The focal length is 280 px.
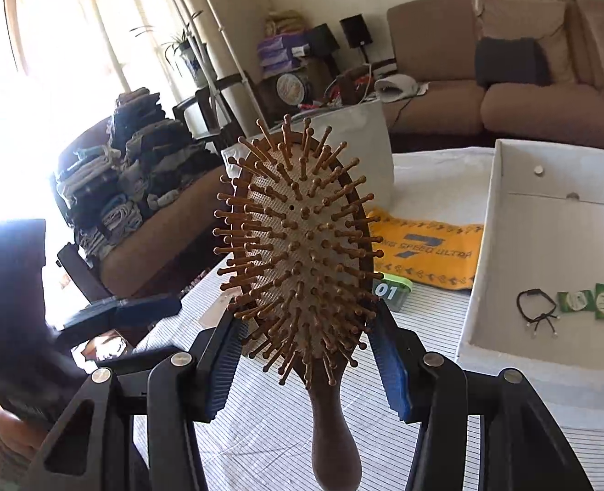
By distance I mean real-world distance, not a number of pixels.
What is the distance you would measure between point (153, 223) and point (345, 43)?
66.33 inches

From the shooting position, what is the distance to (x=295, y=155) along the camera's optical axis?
0.11 metres

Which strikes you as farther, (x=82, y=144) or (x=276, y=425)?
(x=82, y=144)

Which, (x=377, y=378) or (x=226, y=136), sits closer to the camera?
(x=377, y=378)

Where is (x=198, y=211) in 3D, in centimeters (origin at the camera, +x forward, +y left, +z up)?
(101.6, 39.2, 12.6)

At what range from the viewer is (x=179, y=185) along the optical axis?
41.03 inches

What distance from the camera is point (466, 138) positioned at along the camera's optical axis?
2.977ft

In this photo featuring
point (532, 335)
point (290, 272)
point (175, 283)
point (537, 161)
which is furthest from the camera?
point (175, 283)

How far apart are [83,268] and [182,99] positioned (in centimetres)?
112.7

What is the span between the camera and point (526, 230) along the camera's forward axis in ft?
1.10

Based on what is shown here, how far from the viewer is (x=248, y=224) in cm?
10.5

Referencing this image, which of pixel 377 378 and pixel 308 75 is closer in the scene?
pixel 377 378

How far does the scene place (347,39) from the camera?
4.879ft

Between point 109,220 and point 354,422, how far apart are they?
100.2 cm

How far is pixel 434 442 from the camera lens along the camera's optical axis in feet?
0.16

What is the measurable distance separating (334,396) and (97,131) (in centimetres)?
156.9

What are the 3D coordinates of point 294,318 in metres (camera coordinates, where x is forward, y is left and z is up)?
(0.103, 0.003, -0.027)

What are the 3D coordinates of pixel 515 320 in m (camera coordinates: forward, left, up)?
(0.252, -0.247, -0.090)

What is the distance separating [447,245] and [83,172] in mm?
1118

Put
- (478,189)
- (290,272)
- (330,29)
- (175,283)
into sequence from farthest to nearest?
(330,29), (175,283), (478,189), (290,272)

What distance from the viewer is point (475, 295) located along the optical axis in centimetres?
19.5

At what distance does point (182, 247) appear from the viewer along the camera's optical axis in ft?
3.22

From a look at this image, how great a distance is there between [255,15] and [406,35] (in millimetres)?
1138
